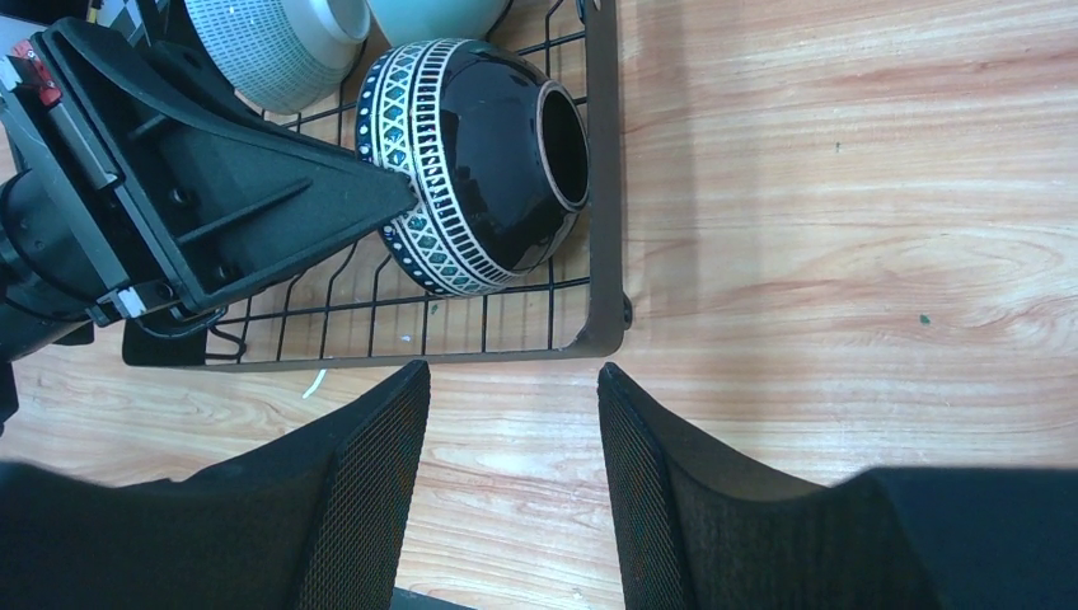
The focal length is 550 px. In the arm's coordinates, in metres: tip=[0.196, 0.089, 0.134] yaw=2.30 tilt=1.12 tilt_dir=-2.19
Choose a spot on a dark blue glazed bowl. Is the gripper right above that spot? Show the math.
Dark blue glazed bowl: at (469, 123)
Where the gripper would land: (633, 390)
Gap right in the picture ≈ -0.026 m
Gap up in the picture ≈ 0.089 m
Picture right, in the arm's axes = (cos(yaw), sin(yaw)) = (cos(2.30), sin(2.30)) = (-0.666, 0.746)
Picture up, in the arm's axes = (-sin(yaw), cos(yaw)) = (-0.746, -0.666)
Move = gap right * picture right + gap up * picture up = -0.026 * (-0.666, 0.746) + 0.089 * (-0.746, -0.666) = (-0.049, -0.079) m
Goal = tip + move = (0.196, 0.089) + (-0.049, -0.079) = (0.147, 0.010) m
Length of the move = sqrt((-0.049)^2 + (-0.079)^2) = 0.093 m
Lined up (within 0.02 m)? 0.093 >= 0.02, so no
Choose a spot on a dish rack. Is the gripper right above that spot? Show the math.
Dish rack: at (350, 317)
Where the gripper would land: (633, 390)
Gap right in the picture ≈ -0.178 m
Gap up in the picture ≈ 0.048 m
Picture right, in the arm's axes = (cos(yaw), sin(yaw)) = (cos(2.30), sin(2.30)) = (-0.666, 0.746)
Picture up, in the arm's axes = (-sin(yaw), cos(yaw)) = (-0.746, -0.666)
Move = gap right * picture right + gap up * picture up = -0.178 * (-0.666, 0.746) + 0.048 * (-0.746, -0.666) = (0.083, -0.165) m
Goal = tip + move = (0.196, 0.089) + (0.083, -0.165) = (0.279, -0.076) m
Length of the move = sqrt(0.083^2 + (-0.165)^2) = 0.185 m
Lined up (within 0.02 m)? 0.185 >= 0.02, so no
